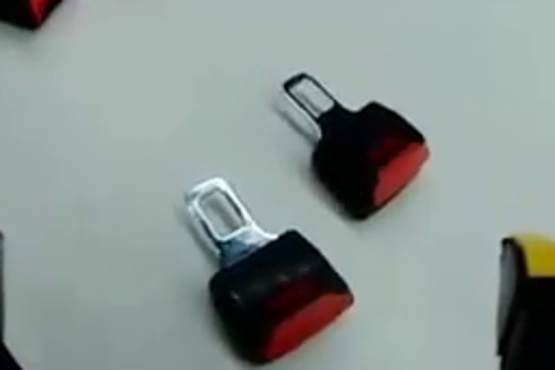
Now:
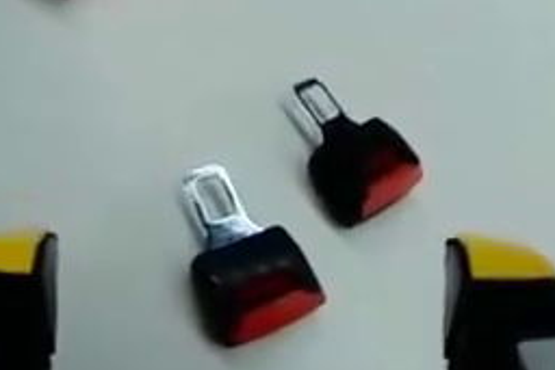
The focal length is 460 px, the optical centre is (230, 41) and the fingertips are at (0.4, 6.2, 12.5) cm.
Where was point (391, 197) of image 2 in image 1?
[401, 181]
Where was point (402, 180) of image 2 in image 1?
[409, 162]
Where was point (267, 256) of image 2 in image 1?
[287, 264]
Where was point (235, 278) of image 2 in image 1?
[257, 292]
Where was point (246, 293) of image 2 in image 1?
[271, 306]
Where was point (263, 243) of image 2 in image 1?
[280, 251]
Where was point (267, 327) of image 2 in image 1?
[298, 338]
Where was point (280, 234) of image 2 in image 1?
[296, 239]
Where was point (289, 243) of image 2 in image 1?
[307, 247]
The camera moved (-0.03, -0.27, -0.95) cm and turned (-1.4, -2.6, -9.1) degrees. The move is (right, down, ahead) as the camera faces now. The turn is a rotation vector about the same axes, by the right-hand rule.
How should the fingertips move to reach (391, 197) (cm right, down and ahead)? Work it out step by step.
Same point in image 1: (401, 181)
Lens distortion: too large to triangulate
Depth by eye ≈ 21.6 cm
Right of the camera ≈ 8.2 cm
Down from the camera ≈ 8.0 cm
Offset = (right, down, depth) - fingertips = (8.2, 8.0, 21.6) - (0.4, 6.2, 12.5) = (7.8, 1.8, 9.1) cm
Would closing now pinch that exact spot? no
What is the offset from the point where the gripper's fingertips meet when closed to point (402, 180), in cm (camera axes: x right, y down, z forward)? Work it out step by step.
Same point in image 1: (409, 162)
Lens distortion: too large to triangulate
Depth by eye ≈ 21.6 cm
Right of the camera ≈ 8.8 cm
Down from the camera ≈ 7.1 cm
Offset = (right, down, depth) - fingertips = (8.8, 7.1, 21.6) - (0.4, 6.2, 12.5) = (8.4, 0.9, 9.1) cm
Would closing now pinch that exact spot? no
